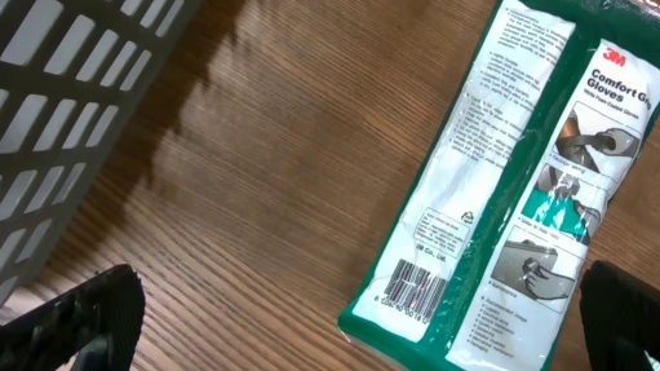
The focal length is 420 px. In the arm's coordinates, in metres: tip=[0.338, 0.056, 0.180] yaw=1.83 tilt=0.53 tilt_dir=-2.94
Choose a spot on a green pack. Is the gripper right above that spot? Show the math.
Green pack: pixel (457, 307)
Going straight down, the gripper lands at: (352, 209)
Offset right in the picture ≈ 0.070 m
Offset up in the picture ≈ -0.061 m
Picture right, in the arm's axes = (cos(yaw), sin(yaw)) = (cos(1.83), sin(1.83)) = (-0.256, 0.967)
Picture up, in the arm's axes = (-sin(yaw), cos(yaw)) = (-0.967, -0.256)
Move = offset right × picture right + offset up × picture up = 0.070 × (-0.256, 0.967) + (-0.061) × (-0.967, -0.256) = (0.041, 0.083) m
Target = tip + move = (0.338, 0.056) + (0.041, 0.083) = (0.379, 0.139) m
Distance to move = √(0.041² + 0.083²) = 0.093 m
Lined up (within 0.02 m)? 0.093 ≥ 0.02, so no
